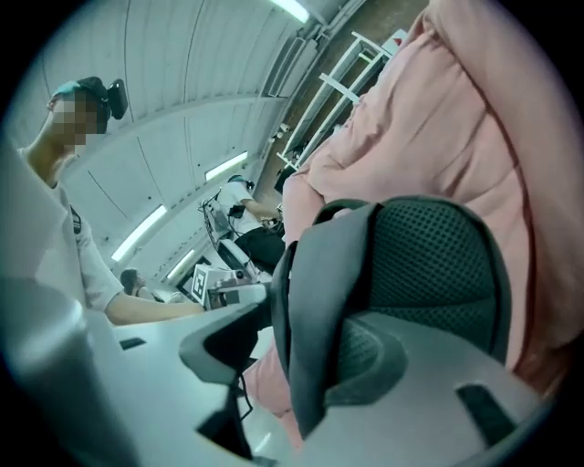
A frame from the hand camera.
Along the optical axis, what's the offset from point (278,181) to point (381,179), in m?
approximately -3.84 m

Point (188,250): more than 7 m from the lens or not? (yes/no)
no

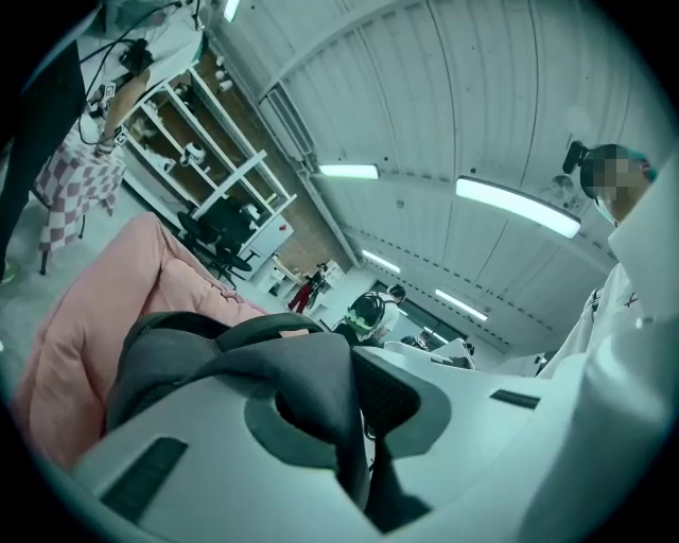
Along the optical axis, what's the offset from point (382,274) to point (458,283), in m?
approximately -2.20 m

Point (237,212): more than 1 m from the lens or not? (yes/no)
yes

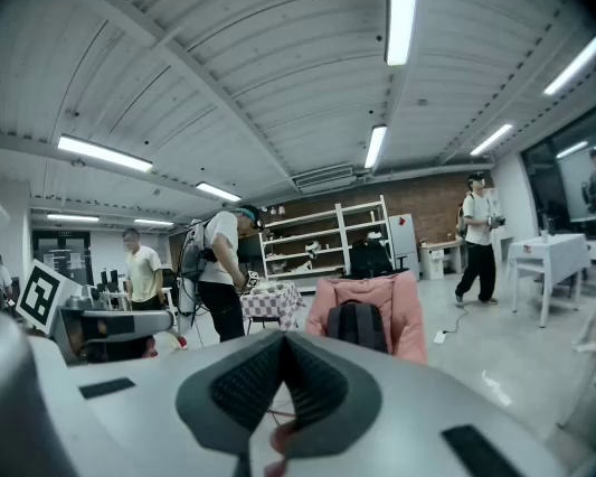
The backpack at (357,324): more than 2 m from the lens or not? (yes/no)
no

